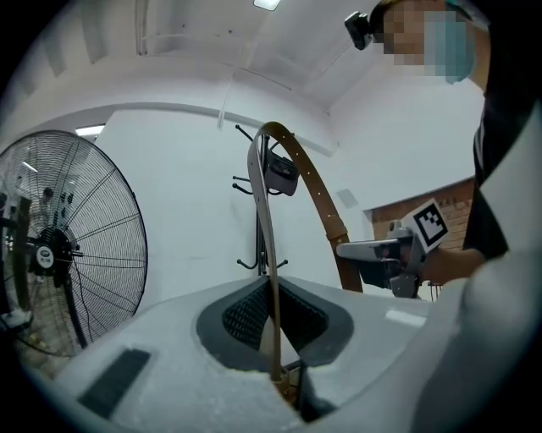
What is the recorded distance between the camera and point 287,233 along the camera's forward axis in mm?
931

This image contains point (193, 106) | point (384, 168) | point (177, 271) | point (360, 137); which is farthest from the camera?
point (360, 137)

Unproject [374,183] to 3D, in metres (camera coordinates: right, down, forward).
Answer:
(1.095, -0.333, 1.120)

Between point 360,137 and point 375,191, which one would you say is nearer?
point 375,191

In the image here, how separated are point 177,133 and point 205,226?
73.7cm

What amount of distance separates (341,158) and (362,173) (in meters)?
0.388

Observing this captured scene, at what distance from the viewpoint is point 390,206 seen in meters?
1.063

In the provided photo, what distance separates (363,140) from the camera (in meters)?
1.214

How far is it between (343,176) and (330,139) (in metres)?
0.539

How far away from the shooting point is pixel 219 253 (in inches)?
27.74

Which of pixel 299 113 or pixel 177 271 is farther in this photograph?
pixel 299 113

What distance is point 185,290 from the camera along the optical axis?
0.571m

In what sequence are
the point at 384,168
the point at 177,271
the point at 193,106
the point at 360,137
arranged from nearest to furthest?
1. the point at 177,271
2. the point at 193,106
3. the point at 384,168
4. the point at 360,137

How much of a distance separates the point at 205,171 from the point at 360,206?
1496 mm

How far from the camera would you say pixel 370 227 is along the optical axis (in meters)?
1.221

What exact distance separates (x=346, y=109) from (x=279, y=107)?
3.547ft

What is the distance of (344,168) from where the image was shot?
1439mm

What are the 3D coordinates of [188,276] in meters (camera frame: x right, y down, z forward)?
(-0.461, 0.350, 0.598)

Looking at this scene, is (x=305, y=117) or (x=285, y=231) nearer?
(x=285, y=231)

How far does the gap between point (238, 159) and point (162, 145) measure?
56.6cm

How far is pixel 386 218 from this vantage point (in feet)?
3.597

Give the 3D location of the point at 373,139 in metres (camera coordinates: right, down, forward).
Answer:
(1.175, -0.867, 1.106)

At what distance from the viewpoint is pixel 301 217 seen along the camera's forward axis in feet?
3.341
